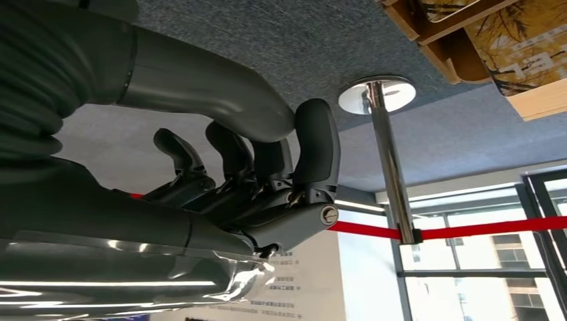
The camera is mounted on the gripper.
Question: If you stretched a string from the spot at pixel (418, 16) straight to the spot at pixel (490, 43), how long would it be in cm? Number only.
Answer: 3.1

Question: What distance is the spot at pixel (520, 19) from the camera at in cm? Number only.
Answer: 11.3

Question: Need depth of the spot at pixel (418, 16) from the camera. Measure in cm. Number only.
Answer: 12.0

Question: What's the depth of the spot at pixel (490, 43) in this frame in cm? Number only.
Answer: 11.8

